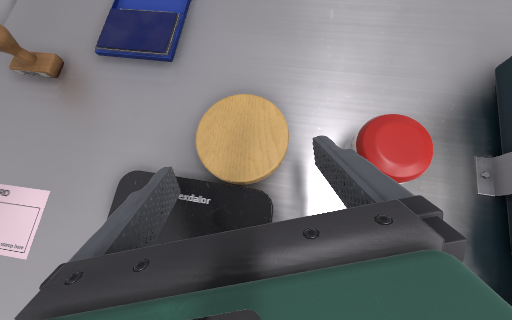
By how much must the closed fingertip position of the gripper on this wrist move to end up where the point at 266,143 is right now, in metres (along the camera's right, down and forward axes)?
(0.020, -0.021, 0.055)

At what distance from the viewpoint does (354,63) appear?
284mm

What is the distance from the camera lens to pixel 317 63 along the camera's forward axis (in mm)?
288

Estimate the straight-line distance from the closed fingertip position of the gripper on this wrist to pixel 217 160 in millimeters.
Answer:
63

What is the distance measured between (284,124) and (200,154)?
9.3 centimetres

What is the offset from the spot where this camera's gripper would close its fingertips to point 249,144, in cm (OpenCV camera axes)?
(0.2, -2.1, 5.6)

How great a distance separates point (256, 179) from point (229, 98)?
0.096m

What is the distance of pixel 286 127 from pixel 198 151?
0.095 m

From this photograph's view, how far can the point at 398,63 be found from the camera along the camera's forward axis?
27.9 centimetres

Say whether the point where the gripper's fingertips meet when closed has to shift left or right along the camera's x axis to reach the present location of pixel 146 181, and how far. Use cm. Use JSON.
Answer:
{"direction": "left", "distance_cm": 10.8}

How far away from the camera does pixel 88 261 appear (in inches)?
2.96

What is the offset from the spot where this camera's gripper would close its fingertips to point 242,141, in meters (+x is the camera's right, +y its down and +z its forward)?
(-0.005, -0.024, 0.058)

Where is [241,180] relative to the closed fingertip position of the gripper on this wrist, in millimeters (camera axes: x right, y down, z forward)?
(-5, 16, 48)

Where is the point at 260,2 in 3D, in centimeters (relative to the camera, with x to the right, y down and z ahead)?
(0.6, -21.7, 32.1)

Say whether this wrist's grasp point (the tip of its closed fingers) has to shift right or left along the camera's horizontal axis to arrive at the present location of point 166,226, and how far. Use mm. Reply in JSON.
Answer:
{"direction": "left", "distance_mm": 81}

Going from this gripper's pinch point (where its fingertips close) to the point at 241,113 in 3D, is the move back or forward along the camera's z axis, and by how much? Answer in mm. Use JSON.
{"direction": "forward", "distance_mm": 66}

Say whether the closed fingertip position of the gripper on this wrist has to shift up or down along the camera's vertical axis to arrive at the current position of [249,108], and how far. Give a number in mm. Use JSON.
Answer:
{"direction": "up", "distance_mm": 60}

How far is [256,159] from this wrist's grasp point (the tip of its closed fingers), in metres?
0.053

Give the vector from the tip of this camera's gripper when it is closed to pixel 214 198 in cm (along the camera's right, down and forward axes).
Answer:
(-3.3, 3.5, 5.3)

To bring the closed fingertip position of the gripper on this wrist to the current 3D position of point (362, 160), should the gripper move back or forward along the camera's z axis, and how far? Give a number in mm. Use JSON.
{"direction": "back", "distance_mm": 60}
